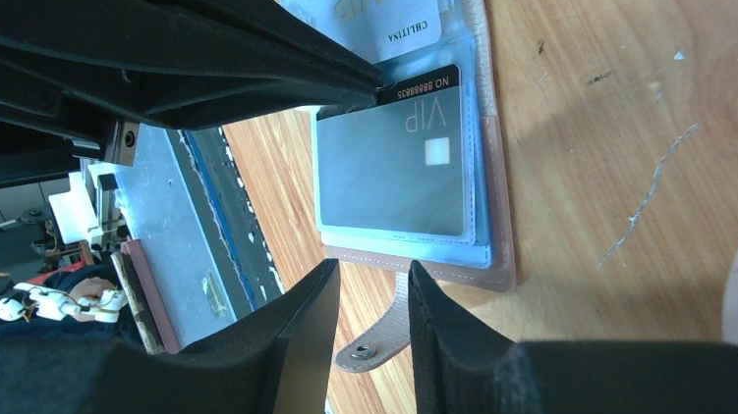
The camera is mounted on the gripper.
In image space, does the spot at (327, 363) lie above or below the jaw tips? below
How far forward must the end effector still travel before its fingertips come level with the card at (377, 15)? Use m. ~0.06 m
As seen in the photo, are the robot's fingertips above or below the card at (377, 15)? below
